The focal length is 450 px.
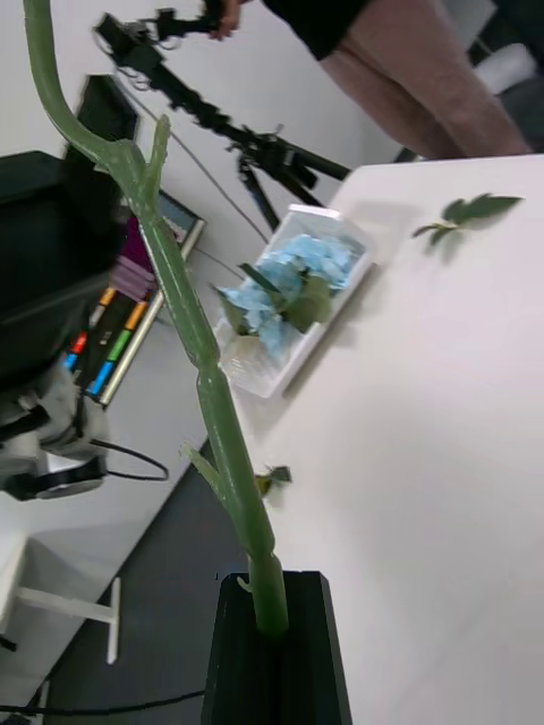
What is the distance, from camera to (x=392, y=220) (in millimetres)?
829

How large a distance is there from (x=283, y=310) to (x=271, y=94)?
1.922m

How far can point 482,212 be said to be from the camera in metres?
0.628

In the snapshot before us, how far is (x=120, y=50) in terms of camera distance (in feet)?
3.295

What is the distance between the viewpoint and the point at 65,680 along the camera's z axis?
10.067 feet

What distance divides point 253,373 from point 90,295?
750mm

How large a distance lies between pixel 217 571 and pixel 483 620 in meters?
1.977

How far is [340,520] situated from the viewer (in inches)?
23.14

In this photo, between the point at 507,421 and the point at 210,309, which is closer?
the point at 507,421

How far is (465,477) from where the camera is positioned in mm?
467

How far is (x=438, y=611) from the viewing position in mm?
426

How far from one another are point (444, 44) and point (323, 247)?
3.027 ft

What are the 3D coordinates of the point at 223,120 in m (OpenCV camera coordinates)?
(-0.105, -0.600, 1.090)

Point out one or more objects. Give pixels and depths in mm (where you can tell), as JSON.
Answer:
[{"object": "blue flowers", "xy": [288, 272], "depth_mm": 830}, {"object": "stem", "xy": [214, 419]}]

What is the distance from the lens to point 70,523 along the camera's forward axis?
113.43 inches

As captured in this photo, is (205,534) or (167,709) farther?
(205,534)

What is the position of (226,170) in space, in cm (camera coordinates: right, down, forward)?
(-21.3, -102.7, 235.1)

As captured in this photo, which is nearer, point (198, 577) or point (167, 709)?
point (167, 709)
